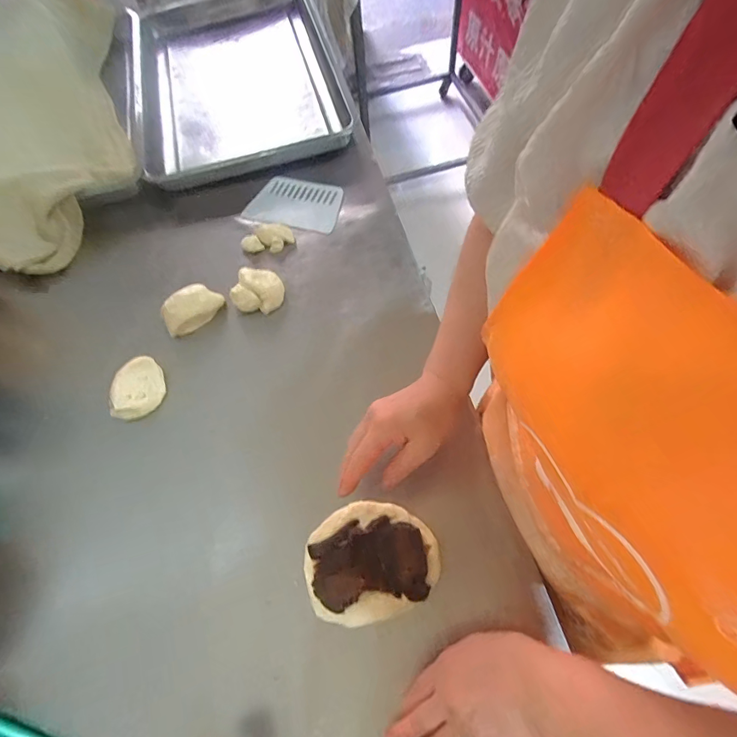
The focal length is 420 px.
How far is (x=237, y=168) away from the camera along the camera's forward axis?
27.82 inches

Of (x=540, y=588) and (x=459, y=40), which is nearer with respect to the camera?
(x=540, y=588)

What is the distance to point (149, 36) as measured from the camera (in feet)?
2.586

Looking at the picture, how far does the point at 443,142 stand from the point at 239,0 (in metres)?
1.068

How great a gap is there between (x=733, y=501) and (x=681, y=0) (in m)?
0.198

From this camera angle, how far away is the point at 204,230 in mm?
708

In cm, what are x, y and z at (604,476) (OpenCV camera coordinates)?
(12.1, 5.5, 21.3)

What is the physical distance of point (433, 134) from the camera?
1680mm

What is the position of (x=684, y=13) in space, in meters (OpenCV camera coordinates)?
(0.124, -0.140, 0.164)

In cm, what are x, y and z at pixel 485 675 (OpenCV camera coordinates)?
(9.1, 23.9, 32.5)

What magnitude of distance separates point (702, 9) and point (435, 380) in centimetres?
31.1

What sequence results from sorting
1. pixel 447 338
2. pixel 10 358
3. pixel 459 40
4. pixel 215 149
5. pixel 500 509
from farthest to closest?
pixel 459 40, pixel 215 149, pixel 10 358, pixel 500 509, pixel 447 338

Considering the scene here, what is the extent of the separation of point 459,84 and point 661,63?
1.867m

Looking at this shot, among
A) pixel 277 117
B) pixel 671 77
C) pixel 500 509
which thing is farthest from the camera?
pixel 277 117

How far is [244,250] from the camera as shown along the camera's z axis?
0.686m

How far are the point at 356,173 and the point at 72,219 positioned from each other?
0.471 meters

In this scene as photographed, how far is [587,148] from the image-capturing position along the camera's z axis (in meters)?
0.207

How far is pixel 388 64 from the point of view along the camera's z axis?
155.9cm

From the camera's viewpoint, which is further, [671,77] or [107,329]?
[107,329]

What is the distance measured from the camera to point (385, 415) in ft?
1.322

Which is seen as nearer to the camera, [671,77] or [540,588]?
[671,77]

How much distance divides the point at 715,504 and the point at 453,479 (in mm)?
372

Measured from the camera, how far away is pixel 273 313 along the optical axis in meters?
0.633
